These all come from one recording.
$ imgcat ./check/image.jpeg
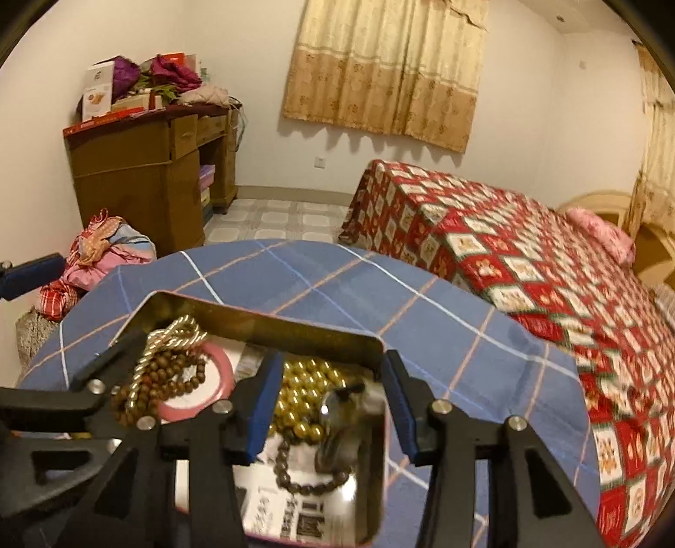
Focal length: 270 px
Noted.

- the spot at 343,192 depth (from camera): 2.25 m
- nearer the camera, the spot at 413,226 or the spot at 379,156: the spot at 413,226
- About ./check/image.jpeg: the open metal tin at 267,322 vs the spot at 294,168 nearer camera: the open metal tin at 267,322
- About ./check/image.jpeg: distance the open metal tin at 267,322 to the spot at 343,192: 2.18 m
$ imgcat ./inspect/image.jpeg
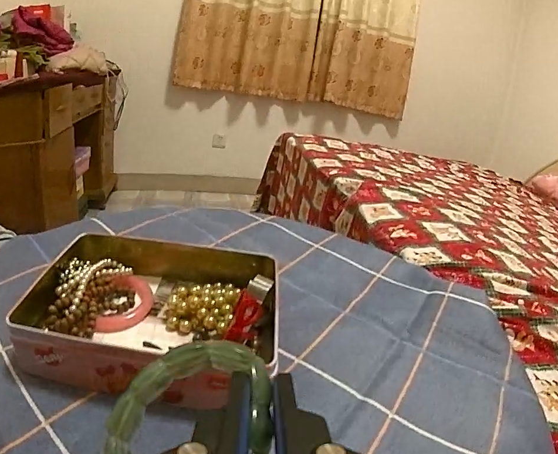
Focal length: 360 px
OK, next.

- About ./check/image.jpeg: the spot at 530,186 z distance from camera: 2.24 m
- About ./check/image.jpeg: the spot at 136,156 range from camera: 0.76 m
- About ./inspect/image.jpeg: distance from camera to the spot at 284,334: 0.32 m
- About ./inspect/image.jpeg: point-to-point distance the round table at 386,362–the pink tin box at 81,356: 0.25 m
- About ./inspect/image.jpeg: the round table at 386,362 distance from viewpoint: 0.30 m
